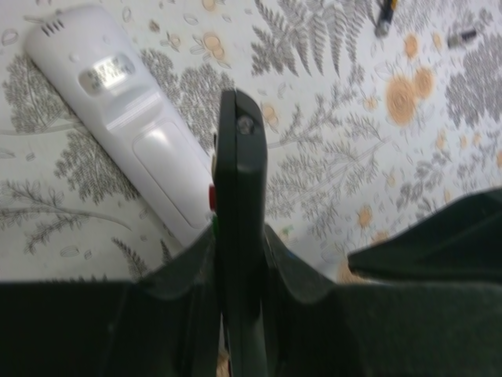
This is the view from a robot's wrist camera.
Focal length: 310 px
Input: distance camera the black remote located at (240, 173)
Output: Depth: 2.8 inches.
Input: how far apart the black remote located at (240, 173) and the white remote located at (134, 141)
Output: roughly 4.2 inches
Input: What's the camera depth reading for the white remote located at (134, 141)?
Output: About 6.3 inches.
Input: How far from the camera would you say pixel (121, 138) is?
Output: The camera is 6.2 inches from pixel (121, 138).
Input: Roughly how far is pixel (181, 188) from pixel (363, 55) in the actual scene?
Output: That's roughly 8.0 inches.
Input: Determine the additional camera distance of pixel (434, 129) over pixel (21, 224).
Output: The gap is 6.5 inches.
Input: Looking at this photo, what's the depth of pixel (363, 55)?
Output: The depth is 10.4 inches.
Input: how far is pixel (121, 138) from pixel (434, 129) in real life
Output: About 12.3 inches.
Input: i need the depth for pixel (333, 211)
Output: The depth is 10.2 inches.
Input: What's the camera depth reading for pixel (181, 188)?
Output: Roughly 6.8 inches.
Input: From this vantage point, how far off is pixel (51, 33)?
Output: Somewhere near 5.6 inches.
